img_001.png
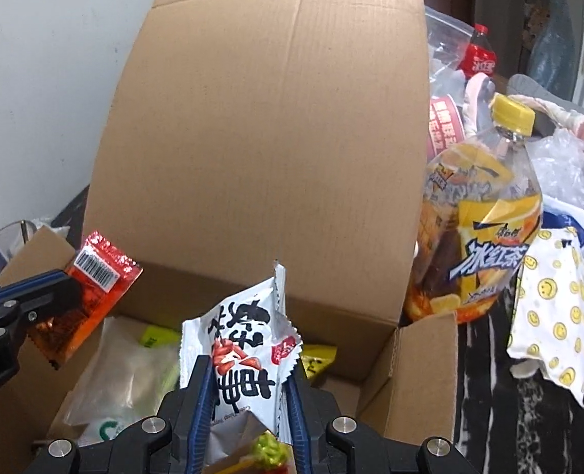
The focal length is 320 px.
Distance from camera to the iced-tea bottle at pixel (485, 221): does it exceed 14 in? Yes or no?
No
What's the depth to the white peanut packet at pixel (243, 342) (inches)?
4
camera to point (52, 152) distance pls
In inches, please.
15
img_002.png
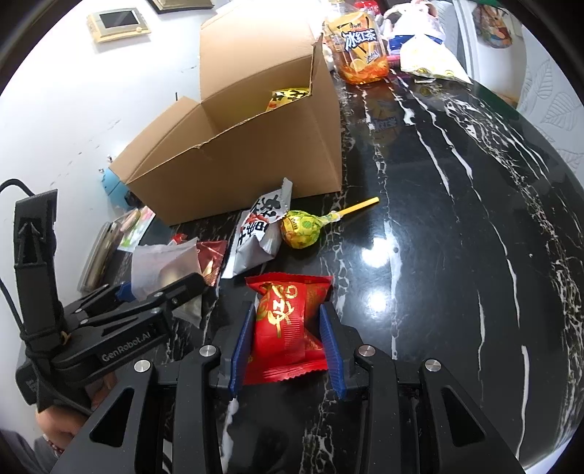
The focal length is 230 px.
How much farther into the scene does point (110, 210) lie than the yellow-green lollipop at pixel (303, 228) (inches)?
9
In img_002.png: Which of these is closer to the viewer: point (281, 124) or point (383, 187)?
point (281, 124)
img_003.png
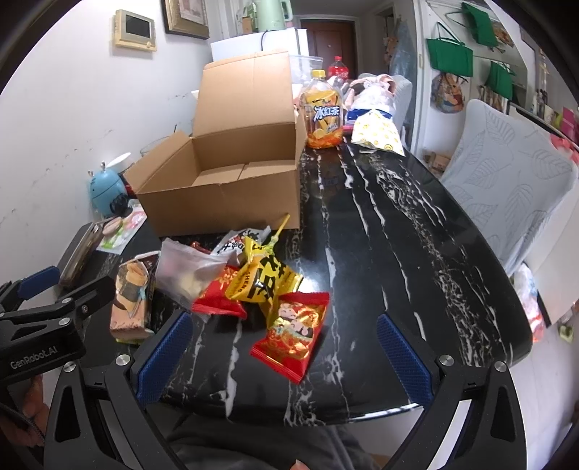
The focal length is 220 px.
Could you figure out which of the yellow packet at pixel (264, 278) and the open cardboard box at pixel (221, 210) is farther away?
open cardboard box
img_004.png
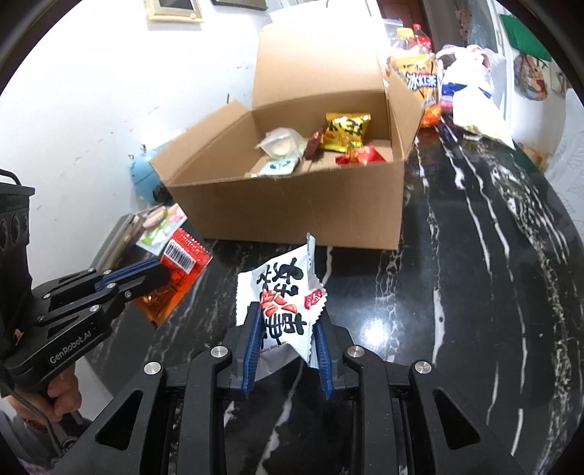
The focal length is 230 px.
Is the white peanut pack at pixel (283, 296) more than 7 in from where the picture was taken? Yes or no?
No
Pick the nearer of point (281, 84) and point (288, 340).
point (288, 340)
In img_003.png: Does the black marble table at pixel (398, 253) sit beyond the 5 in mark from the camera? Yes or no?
Yes
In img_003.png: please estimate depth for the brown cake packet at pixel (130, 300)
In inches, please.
8
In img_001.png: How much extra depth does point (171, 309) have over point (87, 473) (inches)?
7
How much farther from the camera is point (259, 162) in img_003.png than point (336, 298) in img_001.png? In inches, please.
12
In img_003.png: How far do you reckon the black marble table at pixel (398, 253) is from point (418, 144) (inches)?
83
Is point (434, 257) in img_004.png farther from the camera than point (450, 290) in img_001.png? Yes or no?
No
